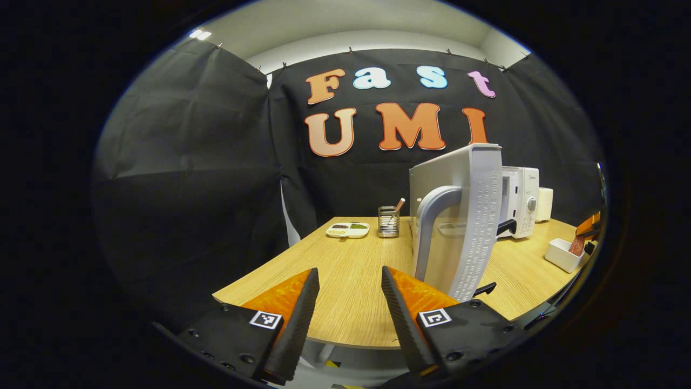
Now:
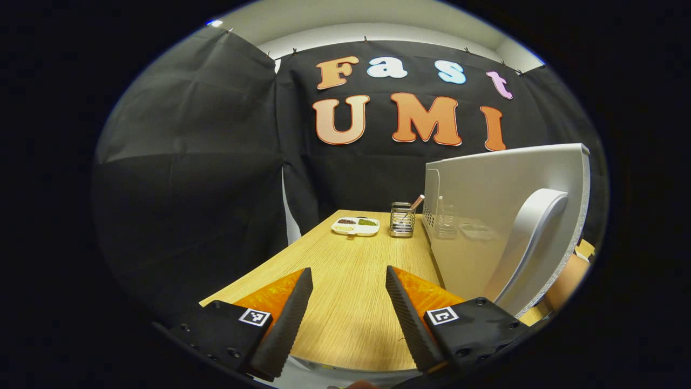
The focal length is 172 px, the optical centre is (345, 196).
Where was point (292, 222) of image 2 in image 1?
[292, 230]
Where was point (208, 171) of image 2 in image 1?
[213, 186]
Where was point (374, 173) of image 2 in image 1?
[365, 180]
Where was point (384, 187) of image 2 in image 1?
[375, 193]
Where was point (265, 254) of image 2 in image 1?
[269, 260]
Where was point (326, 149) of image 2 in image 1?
[320, 161]
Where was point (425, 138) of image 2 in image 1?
[410, 145]
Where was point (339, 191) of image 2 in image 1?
[334, 200]
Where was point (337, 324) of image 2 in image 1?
[325, 306]
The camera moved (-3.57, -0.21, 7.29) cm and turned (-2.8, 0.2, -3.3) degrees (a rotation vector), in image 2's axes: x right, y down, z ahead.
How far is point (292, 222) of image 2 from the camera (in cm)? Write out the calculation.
Same point in image 1: (292, 230)
Lens distortion: small
Without the rotation = (292, 230) rotated by (2.8, -0.2, 3.3) degrees = (290, 218)
Parallax in y = 218 - 222 = -4 px, too small to triangulate
Depth ~ 104.8 cm
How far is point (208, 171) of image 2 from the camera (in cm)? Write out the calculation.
Same point in image 1: (213, 186)
Lens distortion: too large to triangulate
Depth ~ 49.5 cm
